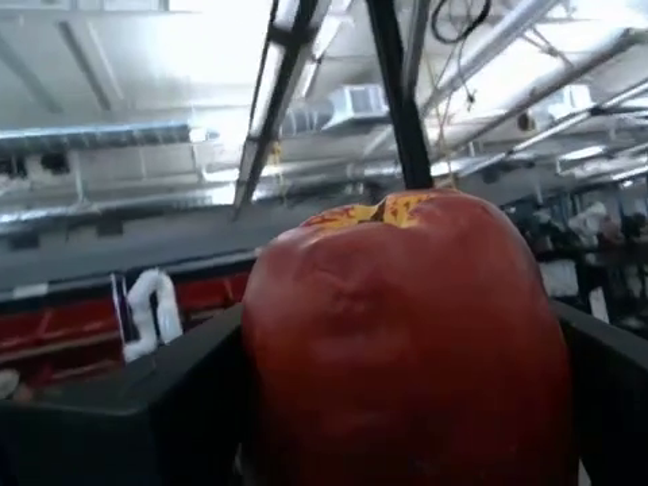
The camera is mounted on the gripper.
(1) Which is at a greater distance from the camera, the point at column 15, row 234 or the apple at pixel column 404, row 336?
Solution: The point at column 15, row 234 sits farther back.
